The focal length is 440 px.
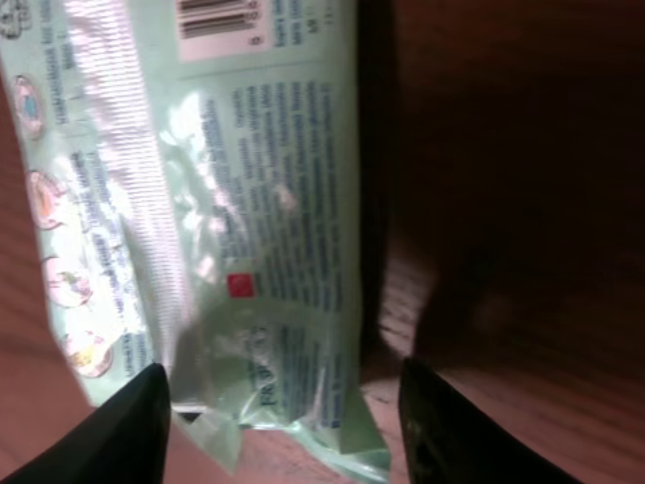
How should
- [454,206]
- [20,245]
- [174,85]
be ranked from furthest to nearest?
[20,245], [454,206], [174,85]

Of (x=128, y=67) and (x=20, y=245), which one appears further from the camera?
(x=20, y=245)

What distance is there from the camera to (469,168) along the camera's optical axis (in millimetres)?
89

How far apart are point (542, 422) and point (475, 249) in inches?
1.70

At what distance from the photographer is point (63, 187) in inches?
3.29

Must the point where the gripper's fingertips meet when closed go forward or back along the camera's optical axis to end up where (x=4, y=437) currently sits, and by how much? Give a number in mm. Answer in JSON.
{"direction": "forward", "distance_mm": 68}

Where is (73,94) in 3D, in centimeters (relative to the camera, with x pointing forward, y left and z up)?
(7.7, 4.7, 2.8)

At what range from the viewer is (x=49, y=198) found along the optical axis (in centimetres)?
8.6

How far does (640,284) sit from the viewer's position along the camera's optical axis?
0.289ft

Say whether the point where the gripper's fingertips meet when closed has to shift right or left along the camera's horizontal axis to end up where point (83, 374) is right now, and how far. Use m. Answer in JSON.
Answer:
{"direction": "left", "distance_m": 0.047}

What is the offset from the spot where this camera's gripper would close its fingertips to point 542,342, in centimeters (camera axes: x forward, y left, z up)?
(0.2, -5.6, 1.3)

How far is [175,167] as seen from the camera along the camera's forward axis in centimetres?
7.6

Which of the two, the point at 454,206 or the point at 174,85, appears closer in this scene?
the point at 174,85

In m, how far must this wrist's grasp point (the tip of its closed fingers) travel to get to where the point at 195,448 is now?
0.06

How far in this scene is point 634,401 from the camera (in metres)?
0.10

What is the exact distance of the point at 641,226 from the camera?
85mm

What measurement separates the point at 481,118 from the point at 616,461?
79 mm

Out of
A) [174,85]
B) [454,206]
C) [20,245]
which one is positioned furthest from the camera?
[20,245]

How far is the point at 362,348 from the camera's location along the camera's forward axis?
107 mm

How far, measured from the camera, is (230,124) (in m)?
0.07

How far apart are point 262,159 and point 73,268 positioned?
0.170ft

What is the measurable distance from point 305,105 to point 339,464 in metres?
0.07

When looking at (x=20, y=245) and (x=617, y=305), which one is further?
(x=20, y=245)

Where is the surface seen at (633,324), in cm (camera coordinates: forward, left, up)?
(9.1, -6.0, -1.6)

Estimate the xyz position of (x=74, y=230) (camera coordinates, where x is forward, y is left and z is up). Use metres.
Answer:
(0.087, 0.052, 0.002)
